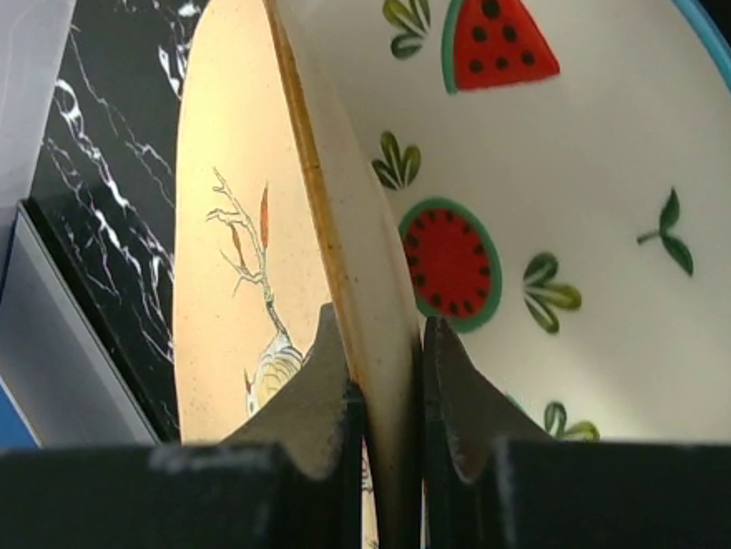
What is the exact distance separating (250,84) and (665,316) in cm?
12.6

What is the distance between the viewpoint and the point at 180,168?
23.4cm

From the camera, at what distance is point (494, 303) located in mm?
183

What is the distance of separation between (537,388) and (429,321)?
2.37 inches

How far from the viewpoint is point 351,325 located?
0.102 m

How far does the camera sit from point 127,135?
0.353 metres

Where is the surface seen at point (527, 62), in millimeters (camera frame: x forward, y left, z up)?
(151, -39, 51)

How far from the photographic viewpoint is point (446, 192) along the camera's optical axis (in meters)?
0.184

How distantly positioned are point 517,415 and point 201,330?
0.627 ft

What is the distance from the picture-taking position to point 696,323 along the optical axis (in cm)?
13.4

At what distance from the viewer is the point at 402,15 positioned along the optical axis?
0.578 ft

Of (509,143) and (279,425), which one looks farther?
(509,143)

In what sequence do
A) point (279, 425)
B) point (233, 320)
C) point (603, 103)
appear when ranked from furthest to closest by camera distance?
point (233, 320)
point (603, 103)
point (279, 425)

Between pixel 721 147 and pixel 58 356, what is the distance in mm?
523

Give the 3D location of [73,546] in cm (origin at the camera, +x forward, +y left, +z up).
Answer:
(3.2, 1.4, -1.3)

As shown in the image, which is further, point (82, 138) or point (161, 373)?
point (161, 373)

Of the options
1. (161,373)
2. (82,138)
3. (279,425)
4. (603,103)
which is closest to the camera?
(279,425)

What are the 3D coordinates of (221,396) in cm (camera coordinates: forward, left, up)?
(24.8, 5.3, -4.5)

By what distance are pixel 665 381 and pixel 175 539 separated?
136mm

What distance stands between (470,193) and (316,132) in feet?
0.252

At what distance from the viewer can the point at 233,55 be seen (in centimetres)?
18.2

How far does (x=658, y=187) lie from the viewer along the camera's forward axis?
13.3cm

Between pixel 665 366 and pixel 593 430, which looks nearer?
pixel 665 366
